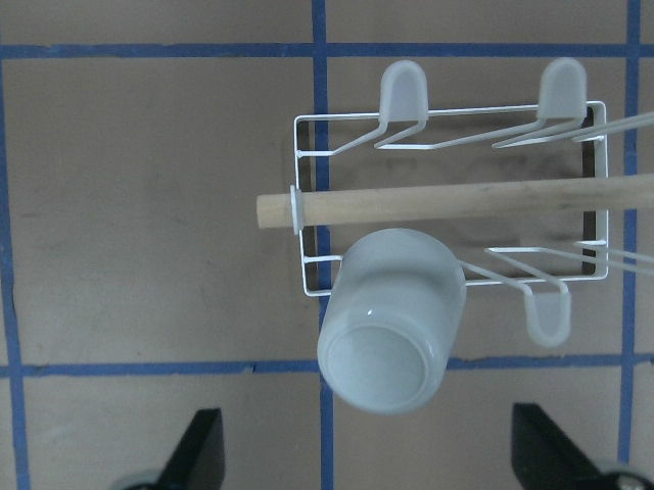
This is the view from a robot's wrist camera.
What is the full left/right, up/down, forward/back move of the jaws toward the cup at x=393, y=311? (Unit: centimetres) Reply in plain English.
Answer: The arm brings its fingertips to the cup at x=393, y=311 by translating the gripper 1.7 cm right, 2.2 cm up and 5.5 cm forward.
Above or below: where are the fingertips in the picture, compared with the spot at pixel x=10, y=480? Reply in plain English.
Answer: The fingertips appear above the spot at pixel x=10, y=480 in the picture.
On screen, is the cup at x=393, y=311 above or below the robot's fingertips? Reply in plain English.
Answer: The cup at x=393, y=311 appears above the robot's fingertips in the image.
